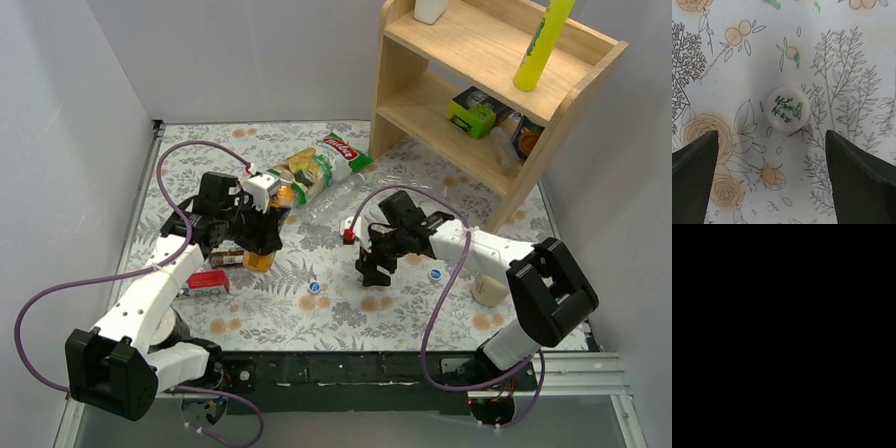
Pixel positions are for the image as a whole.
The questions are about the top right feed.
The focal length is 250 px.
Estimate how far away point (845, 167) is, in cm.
10.7
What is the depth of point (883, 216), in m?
0.070
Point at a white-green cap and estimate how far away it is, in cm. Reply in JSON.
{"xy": [786, 110], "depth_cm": 17.1}
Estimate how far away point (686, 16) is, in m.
0.175
